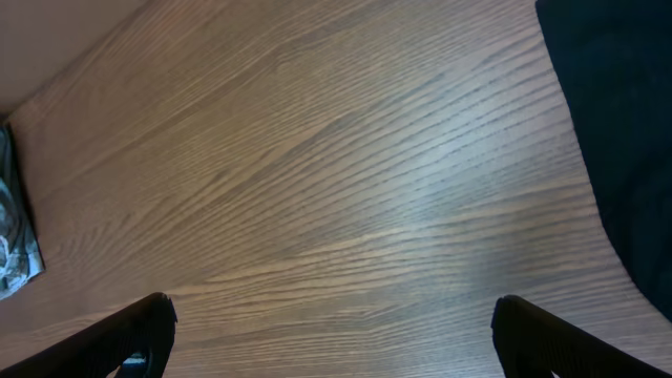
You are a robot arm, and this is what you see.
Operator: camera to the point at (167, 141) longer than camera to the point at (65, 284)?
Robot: no
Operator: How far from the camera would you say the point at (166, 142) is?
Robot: approximately 447 mm
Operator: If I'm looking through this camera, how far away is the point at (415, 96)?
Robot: approximately 316 mm
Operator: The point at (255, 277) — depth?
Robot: approximately 398 mm
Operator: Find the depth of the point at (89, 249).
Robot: approximately 524 mm
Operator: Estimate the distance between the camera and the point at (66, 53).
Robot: approximately 499 mm
